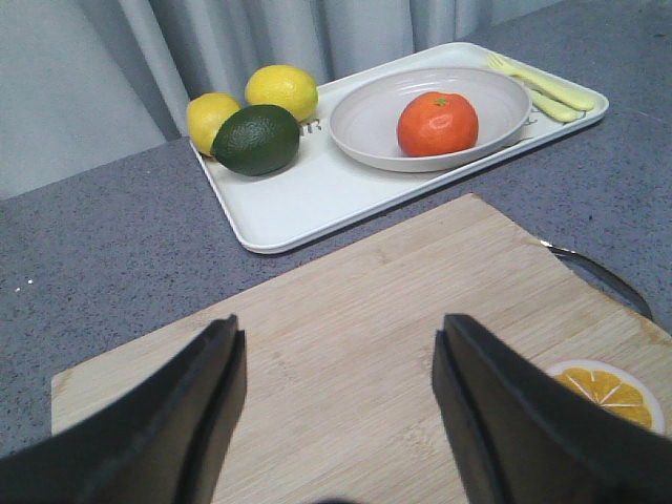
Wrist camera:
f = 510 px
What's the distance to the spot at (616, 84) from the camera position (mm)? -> It's 541 mm away.
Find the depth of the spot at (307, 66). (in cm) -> About 64.8 cm.
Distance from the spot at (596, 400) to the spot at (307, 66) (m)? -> The distance is about 0.514 m.
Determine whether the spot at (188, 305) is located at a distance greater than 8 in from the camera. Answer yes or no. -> Yes.
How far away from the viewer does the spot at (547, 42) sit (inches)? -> The camera is 26.0 in from the spot at (547, 42).
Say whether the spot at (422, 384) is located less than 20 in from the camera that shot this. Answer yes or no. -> Yes.
